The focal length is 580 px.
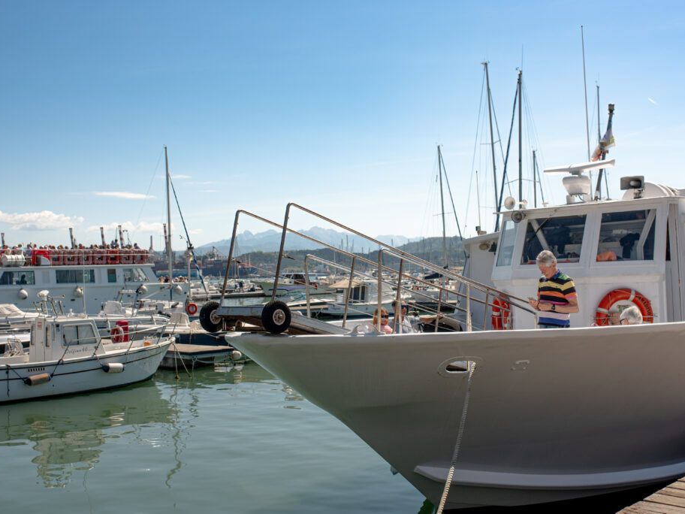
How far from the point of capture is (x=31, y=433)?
1182 centimetres

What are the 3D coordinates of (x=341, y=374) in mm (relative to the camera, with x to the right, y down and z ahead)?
(-11, 1128, 5547)

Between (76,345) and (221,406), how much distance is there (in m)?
4.95

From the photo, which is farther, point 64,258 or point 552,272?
point 64,258

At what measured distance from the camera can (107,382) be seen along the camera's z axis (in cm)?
1584

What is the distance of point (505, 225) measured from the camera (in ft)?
27.1

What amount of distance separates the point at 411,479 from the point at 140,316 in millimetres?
19895

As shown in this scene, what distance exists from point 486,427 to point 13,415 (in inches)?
470

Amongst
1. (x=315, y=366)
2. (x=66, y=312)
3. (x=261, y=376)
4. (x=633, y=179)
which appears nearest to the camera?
(x=315, y=366)

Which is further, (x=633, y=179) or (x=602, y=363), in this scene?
(x=633, y=179)

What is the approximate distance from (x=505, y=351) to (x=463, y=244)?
5705mm

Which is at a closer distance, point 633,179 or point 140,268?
point 633,179

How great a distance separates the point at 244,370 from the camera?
1881 centimetres

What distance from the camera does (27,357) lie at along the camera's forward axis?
15598 mm

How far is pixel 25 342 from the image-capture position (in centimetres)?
1842

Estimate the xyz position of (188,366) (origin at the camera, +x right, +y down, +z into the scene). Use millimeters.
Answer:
(-5094, 3608, 19071)

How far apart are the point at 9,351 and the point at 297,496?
11.9 m

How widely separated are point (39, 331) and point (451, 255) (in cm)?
3008

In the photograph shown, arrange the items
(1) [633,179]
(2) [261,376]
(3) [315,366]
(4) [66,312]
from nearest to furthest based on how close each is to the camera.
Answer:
(3) [315,366] → (1) [633,179] → (2) [261,376] → (4) [66,312]

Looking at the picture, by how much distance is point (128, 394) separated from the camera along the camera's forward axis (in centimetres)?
1554

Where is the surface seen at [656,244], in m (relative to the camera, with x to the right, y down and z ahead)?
(3.83, -0.15, 7.05)

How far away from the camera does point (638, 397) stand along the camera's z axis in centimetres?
597

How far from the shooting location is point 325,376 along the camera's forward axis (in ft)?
18.4
